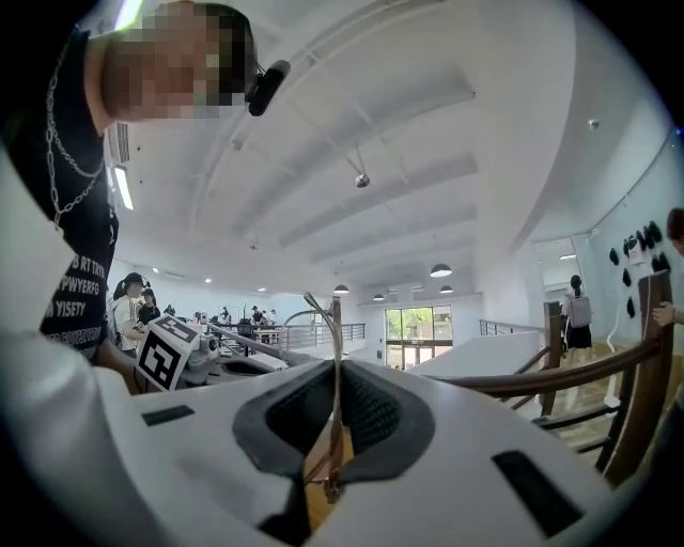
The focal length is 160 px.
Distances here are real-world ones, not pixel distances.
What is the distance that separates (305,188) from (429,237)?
3.59 metres

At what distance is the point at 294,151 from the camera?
6.814 ft

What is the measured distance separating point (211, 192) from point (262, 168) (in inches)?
47.60

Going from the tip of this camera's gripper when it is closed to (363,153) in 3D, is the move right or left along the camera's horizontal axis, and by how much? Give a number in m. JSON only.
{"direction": "right", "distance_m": 0.349}

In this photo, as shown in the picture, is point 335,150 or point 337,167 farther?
point 337,167

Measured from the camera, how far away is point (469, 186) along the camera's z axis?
8.282 ft

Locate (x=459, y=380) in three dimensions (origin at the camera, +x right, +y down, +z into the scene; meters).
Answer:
(0.441, 0.386, 0.472)

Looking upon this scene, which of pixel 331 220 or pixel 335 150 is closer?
pixel 335 150

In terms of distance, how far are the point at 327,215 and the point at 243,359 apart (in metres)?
4.03

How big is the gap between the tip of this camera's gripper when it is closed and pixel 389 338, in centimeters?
705.0

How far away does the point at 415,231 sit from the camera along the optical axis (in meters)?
4.10

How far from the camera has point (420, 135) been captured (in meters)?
1.77

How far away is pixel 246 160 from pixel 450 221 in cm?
458.1

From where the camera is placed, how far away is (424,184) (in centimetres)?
262.6

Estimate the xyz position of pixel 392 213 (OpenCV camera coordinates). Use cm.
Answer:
(114.4, -148.9, 343.2)

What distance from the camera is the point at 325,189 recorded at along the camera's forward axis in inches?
117.63

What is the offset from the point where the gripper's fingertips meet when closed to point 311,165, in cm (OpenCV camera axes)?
(-50.8, -196.2, 225.7)

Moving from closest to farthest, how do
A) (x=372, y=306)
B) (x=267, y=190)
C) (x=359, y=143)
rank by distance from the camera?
(x=359, y=143)
(x=267, y=190)
(x=372, y=306)

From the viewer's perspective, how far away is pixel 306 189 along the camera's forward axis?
2961 millimetres

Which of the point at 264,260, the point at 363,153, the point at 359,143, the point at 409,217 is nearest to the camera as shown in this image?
the point at 359,143

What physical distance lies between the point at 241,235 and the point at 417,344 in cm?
764.3

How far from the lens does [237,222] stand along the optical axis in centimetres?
367.7

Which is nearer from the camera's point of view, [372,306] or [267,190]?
[267,190]

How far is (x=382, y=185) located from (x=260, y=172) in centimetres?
228.8

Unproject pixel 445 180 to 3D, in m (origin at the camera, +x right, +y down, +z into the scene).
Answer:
(1.892, -1.820, 2.414)

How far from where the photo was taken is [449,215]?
138.36 inches

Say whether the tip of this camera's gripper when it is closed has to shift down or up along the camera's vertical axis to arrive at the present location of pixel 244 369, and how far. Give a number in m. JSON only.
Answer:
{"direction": "down", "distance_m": 0.078}
